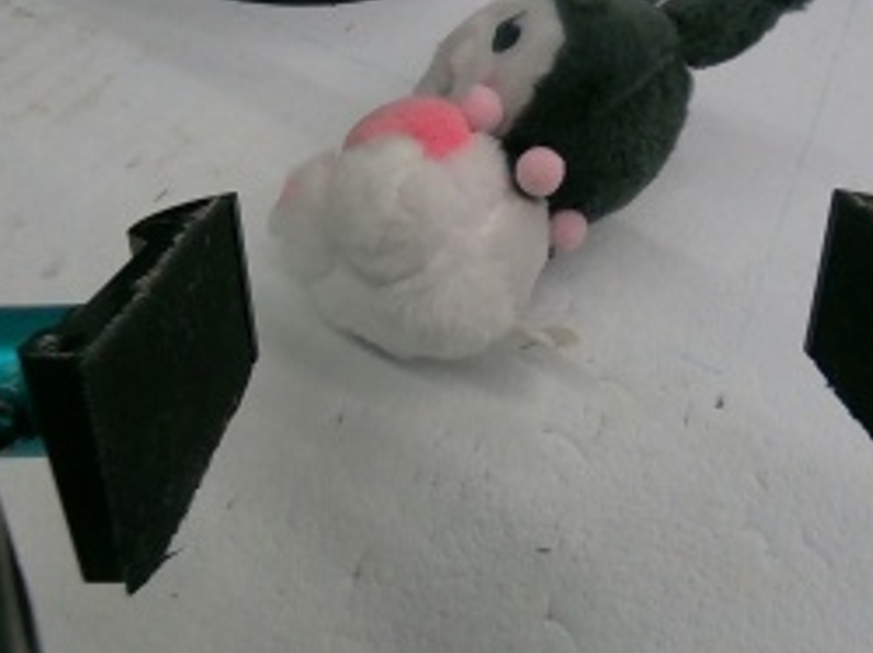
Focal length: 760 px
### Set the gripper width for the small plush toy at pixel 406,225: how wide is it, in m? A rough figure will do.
around 0.05 m

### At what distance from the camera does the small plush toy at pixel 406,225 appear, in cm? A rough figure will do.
around 14 cm

